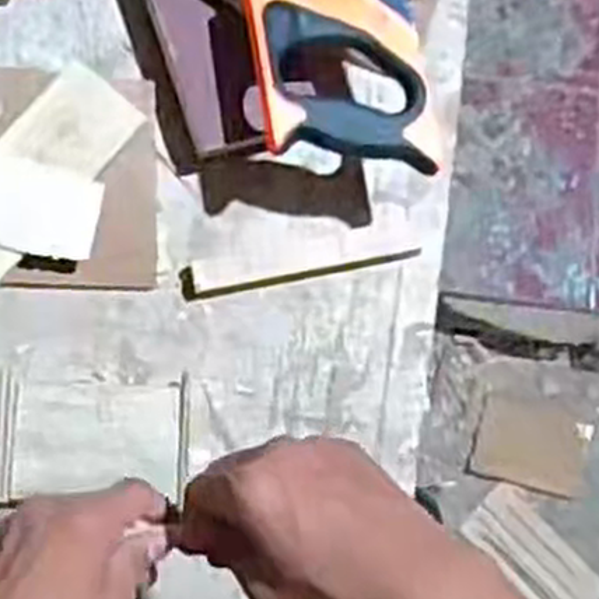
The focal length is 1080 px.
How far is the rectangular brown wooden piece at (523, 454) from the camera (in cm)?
149.6
